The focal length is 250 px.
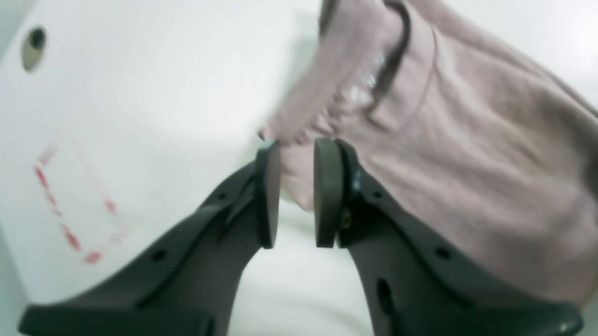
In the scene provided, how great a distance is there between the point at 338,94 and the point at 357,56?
3.4cm

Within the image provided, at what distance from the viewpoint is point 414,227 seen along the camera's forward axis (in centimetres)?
6.8

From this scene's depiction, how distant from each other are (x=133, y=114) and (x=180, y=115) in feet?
0.226

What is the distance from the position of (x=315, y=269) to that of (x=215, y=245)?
0.165 meters

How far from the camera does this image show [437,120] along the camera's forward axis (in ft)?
0.648

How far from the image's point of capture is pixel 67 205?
12.38 inches

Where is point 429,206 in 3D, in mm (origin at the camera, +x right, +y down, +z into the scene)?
(101, 29, 205)

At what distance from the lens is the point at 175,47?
10.69 inches

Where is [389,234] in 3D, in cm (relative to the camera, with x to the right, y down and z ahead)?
(2.4, 1.8, 7.1)

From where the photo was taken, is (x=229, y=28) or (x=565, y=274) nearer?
(x=565, y=274)

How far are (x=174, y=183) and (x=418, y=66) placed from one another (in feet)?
0.817

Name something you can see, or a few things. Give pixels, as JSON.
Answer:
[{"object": "collar band", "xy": [395, 60]}]

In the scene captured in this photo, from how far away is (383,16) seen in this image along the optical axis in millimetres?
202

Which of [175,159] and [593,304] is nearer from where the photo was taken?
[593,304]

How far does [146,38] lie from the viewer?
287mm

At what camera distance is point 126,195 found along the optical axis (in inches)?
10.99

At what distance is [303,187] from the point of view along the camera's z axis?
222 mm
